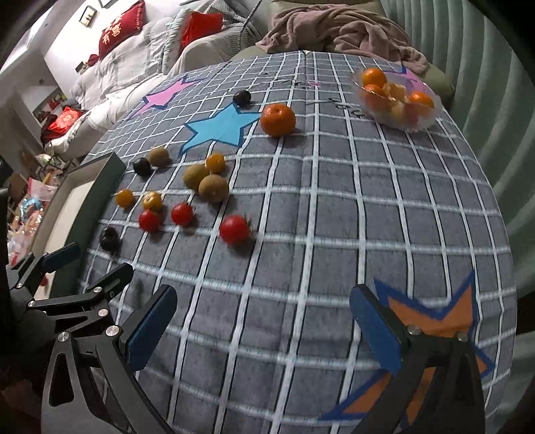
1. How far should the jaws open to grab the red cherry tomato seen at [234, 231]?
around 2.2 cm
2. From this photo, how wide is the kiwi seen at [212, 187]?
around 2.6 cm
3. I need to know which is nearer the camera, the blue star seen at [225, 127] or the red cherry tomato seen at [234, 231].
the red cherry tomato
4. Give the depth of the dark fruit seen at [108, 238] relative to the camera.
around 17.0 cm
